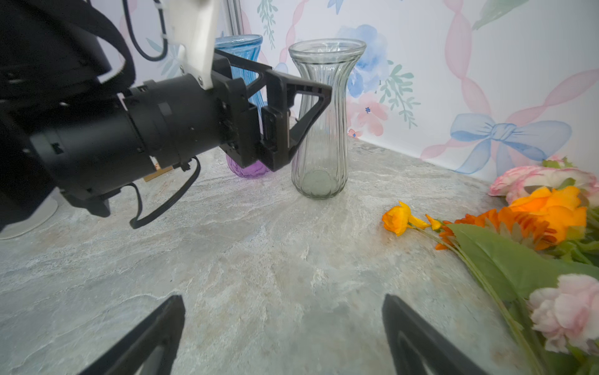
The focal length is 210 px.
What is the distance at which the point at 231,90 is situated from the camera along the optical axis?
141 mm

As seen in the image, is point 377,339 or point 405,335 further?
point 377,339

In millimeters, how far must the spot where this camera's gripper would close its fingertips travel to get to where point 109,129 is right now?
142

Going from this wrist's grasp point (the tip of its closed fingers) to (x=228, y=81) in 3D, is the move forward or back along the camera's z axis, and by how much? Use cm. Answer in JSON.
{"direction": "forward", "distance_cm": 4.5}

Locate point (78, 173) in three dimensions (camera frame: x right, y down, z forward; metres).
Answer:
(-0.124, -0.008, 0.126)

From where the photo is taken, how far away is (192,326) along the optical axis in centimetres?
8.7

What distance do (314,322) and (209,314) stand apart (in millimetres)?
126

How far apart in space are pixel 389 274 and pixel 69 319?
407 millimetres

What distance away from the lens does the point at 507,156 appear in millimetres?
375

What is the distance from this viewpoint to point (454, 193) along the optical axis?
0.377 m

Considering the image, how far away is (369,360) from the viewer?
0.693ft

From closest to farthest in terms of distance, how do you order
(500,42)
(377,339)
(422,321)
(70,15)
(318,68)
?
(422,321) < (70,15) < (377,339) < (318,68) < (500,42)

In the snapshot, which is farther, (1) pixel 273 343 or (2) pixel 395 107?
(2) pixel 395 107

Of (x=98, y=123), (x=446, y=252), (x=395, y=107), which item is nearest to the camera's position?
(x=98, y=123)

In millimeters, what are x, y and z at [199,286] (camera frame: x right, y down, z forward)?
(-115, 123, 279)

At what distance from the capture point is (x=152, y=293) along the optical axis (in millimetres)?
276

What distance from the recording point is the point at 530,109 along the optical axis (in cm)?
33.3

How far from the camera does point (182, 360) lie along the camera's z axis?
0.081 m

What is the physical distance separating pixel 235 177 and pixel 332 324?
0.313m

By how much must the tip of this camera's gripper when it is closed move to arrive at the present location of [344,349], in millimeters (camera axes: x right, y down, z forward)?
(60, 107, 124)

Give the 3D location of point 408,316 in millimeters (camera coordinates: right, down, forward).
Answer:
(46, 45, 78)

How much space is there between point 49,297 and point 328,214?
0.408 meters

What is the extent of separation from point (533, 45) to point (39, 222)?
0.847 m

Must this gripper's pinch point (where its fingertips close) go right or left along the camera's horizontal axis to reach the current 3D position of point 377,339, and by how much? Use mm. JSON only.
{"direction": "right", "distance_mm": 98}

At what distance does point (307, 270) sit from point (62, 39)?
286 mm

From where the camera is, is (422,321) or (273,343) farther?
(273,343)

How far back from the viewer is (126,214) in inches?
15.27
